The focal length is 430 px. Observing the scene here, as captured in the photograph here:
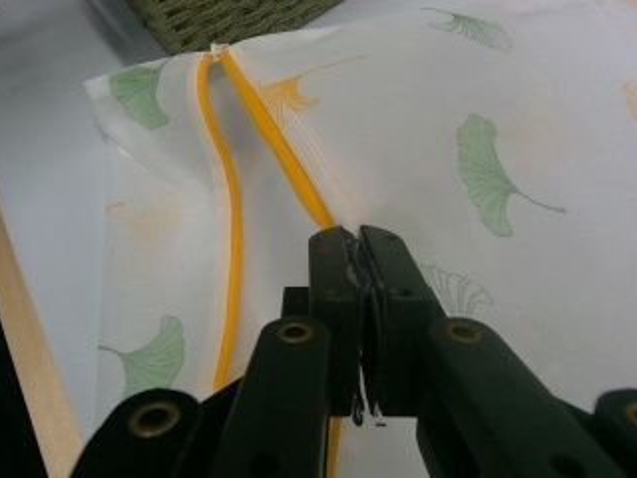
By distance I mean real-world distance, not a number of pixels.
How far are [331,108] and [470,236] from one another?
10.3 centimetres

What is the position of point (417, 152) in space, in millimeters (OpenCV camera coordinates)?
(56, -50, 248)

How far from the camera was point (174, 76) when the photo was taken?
0.25 metres

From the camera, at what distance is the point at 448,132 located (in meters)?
0.25

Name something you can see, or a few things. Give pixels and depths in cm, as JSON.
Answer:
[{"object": "cloth", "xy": [540, 170], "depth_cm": 23.6}]

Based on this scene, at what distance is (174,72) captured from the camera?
25.2cm

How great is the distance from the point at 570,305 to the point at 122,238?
0.800ft

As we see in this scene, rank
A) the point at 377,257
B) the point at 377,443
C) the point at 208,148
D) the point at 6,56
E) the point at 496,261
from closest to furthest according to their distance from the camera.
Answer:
1. the point at 377,257
2. the point at 377,443
3. the point at 496,261
4. the point at 208,148
5. the point at 6,56

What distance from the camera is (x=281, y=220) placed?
0.801 ft

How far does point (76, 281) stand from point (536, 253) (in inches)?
9.94

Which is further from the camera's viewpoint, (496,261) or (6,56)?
(6,56)

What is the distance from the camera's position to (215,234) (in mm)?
248

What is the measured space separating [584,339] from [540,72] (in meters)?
0.16

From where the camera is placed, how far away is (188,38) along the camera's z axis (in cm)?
27.6

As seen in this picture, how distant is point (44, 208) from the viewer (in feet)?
0.89

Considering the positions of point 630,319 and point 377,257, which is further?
point 630,319

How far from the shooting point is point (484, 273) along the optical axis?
8.51 inches

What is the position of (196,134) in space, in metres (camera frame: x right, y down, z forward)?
(-0.073, -0.062, 0.257)
